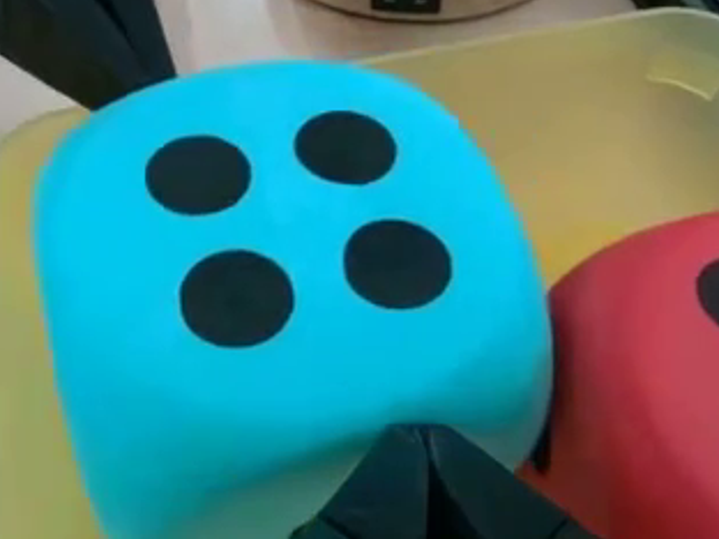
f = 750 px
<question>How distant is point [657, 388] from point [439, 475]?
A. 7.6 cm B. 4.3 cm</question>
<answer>B</answer>
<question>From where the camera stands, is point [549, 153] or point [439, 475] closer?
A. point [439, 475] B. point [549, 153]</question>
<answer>A</answer>
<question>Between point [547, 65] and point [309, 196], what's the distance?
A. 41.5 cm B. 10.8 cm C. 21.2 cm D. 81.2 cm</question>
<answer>B</answer>
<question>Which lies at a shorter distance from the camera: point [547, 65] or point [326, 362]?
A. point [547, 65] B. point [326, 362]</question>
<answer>B</answer>
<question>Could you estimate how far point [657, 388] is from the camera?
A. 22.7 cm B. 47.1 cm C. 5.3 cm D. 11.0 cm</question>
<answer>D</answer>
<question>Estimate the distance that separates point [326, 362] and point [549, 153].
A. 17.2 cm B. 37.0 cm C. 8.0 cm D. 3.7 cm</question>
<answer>A</answer>
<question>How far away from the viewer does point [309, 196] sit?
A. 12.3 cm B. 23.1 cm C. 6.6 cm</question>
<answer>A</answer>
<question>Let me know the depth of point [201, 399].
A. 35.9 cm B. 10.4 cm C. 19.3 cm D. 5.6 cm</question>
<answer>B</answer>
